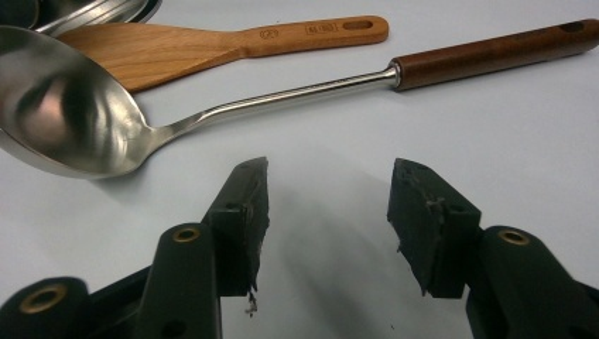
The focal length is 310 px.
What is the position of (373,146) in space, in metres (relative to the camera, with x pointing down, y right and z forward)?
(-0.011, 0.036, 0.149)

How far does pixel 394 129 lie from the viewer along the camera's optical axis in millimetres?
155

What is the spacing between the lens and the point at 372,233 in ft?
0.402

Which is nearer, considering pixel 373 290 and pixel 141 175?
pixel 373 290

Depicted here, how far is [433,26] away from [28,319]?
0.801ft

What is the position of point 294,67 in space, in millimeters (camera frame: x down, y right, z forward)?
(-63, -3, 189)

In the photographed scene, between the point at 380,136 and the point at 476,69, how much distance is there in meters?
0.071

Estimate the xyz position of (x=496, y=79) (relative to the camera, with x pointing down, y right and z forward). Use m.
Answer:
(-0.051, 0.113, 0.174)

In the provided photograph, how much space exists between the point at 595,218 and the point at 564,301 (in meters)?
0.105

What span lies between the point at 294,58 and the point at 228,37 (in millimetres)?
46

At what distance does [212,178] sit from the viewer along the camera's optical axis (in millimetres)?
141

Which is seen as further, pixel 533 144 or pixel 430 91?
pixel 430 91

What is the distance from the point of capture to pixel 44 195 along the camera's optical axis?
0.140 metres

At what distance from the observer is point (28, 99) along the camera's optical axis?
0.119 meters

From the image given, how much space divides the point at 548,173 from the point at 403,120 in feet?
0.221

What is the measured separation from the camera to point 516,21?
211 millimetres

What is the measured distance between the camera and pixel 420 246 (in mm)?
78

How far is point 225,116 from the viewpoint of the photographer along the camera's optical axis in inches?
6.33

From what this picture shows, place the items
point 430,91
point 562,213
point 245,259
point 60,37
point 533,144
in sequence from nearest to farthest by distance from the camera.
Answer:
point 245,259, point 562,213, point 533,144, point 430,91, point 60,37

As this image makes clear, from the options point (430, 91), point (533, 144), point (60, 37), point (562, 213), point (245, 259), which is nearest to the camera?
point (245, 259)

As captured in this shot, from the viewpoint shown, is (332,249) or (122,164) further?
(122,164)

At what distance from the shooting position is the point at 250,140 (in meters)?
0.154

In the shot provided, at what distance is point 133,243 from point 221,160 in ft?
0.168
